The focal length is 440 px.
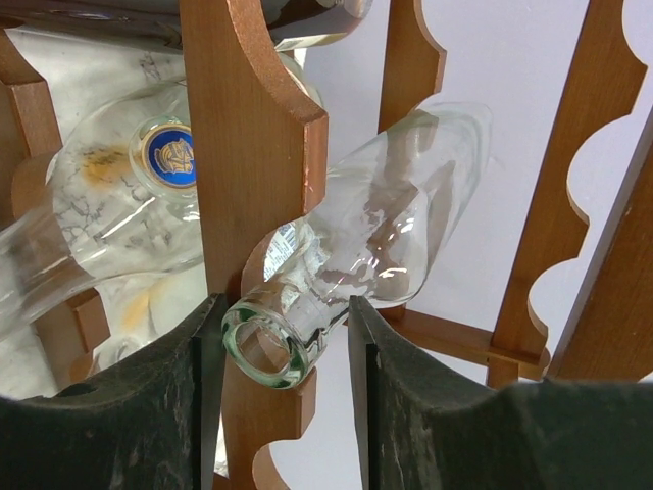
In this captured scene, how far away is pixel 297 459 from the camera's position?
51.5 cm

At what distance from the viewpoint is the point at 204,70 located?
11.5cm

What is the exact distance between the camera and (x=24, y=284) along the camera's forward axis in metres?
0.15

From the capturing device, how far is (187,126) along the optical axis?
0.609ft

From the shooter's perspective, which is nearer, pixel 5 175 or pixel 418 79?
pixel 5 175

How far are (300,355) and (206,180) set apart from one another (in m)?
0.06

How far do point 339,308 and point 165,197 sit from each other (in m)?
0.09

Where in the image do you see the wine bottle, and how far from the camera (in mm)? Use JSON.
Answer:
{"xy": [361, 230], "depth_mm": 170}

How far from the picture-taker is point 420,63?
11.33 inches

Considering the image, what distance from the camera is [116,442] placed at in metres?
0.06

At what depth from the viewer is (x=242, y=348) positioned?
0.439 feet

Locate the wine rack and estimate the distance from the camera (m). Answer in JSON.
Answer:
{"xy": [249, 123], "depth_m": 0.116}

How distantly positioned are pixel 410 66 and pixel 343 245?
179 millimetres

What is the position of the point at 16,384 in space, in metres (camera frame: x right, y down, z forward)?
(-0.158, 0.071, 0.216)

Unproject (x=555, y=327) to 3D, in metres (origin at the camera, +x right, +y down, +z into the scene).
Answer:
(0.216, 0.078, 0.425)

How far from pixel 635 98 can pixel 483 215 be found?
0.648 ft

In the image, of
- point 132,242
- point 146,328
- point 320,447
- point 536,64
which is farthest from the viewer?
point 320,447

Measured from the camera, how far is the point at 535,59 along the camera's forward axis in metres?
0.42
